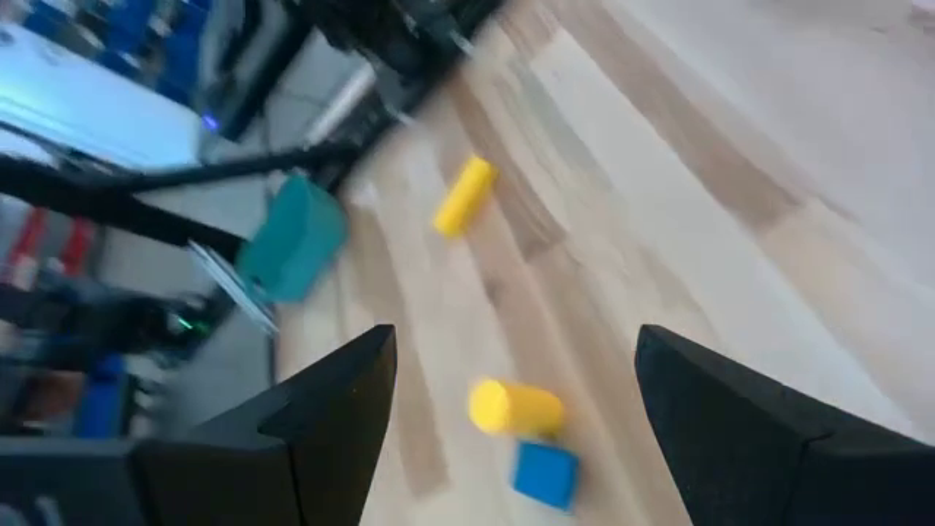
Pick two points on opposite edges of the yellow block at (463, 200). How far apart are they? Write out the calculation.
Real size ≈ 7.5 cm
Edge pixels: (443, 234), (486, 163)
Size in pixels = √((486 − 443)² + (234 − 163)²) = 83 px
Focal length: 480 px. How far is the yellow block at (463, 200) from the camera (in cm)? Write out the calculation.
Distance = focal length × real size / size in pixels = 480 × 7.5 / 83 = 43.4 cm
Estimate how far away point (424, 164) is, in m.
0.515
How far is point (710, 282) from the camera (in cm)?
27.5
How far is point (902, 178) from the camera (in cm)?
22.9
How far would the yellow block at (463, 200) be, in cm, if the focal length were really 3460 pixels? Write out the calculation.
Distance = focal length × real size / size in pixels = 3460 × 7.5 / 83 = 312.7 cm
